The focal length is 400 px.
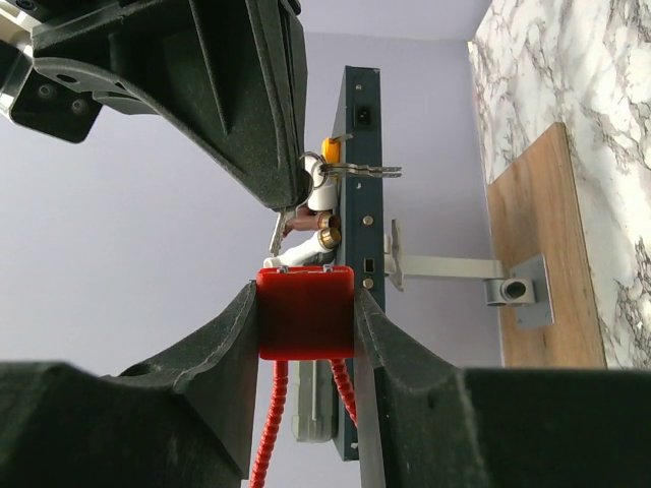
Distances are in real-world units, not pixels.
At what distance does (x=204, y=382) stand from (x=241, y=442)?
4.0 cm

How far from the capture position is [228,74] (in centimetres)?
14.5

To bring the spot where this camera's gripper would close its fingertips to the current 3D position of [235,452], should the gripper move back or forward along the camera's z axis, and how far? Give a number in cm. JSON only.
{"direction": "back", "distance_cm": 5.5}

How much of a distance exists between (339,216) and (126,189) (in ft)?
1.620

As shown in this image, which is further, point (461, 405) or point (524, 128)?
point (524, 128)

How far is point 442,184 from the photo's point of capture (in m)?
0.800

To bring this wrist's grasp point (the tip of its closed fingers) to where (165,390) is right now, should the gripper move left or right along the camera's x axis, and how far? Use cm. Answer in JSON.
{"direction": "left", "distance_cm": 1.7}

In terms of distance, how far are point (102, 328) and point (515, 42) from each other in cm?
87.3

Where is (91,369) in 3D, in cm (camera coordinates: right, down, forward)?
(-39.9, 20.3, 66.4)

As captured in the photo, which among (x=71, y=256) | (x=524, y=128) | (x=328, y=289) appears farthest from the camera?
(x=71, y=256)

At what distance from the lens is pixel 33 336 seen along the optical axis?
2.208 ft

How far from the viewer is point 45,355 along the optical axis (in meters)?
0.667

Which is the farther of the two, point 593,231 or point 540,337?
point 540,337

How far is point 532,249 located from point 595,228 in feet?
0.386

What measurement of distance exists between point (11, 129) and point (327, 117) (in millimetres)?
622

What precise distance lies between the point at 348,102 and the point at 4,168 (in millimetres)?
700

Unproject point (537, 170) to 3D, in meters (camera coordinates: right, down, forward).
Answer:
(0.310, -0.116, 0.585)

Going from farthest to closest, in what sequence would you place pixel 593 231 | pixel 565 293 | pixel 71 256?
pixel 71 256
pixel 565 293
pixel 593 231

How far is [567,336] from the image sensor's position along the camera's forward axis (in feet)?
1.671

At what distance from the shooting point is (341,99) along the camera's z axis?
1.692 feet

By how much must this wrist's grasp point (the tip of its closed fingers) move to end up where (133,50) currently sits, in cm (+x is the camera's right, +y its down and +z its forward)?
(-6.8, -9.5, 0.2)

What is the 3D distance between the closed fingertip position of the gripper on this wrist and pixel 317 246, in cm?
30.5

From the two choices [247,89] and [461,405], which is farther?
[247,89]

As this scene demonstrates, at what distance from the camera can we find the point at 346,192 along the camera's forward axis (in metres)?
0.443

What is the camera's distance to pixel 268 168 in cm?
14.0

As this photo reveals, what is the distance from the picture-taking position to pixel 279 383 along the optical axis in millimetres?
143

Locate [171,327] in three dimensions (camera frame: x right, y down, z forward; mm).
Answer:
(-274, 138, 693)
